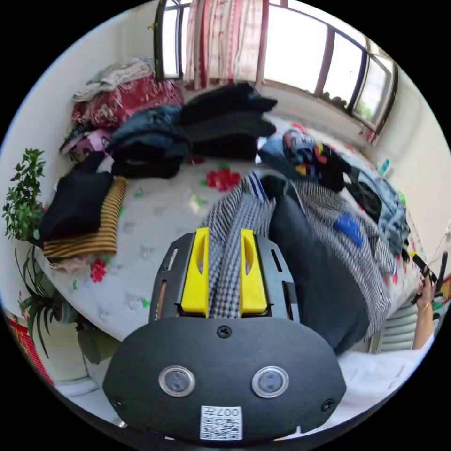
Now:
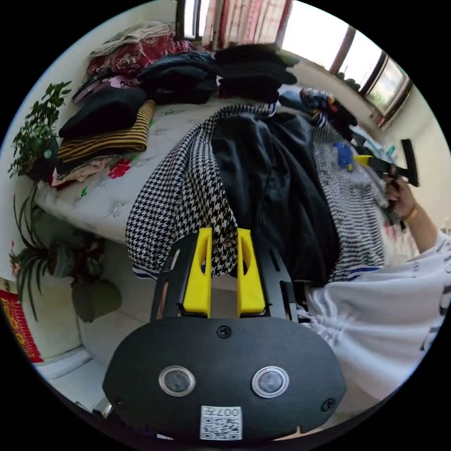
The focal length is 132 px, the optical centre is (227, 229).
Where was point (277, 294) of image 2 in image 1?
on the gripper
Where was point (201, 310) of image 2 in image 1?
on the gripper
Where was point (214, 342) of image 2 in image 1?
on the gripper
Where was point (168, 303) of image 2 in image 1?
on the gripper
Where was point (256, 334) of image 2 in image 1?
on the gripper
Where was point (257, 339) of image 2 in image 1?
on the gripper
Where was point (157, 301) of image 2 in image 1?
on the gripper
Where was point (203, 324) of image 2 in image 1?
on the gripper
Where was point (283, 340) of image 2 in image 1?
on the gripper
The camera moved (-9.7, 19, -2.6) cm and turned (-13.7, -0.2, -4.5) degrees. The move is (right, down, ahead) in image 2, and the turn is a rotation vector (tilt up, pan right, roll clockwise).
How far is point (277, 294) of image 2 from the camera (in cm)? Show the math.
Match in image 1: it moves with the camera, so can't triangulate
Depth by eye ~ 6.7 cm
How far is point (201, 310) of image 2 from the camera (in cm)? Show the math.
Match in image 1: it moves with the camera, so can't triangulate
Depth by eye ~ 6.1 cm
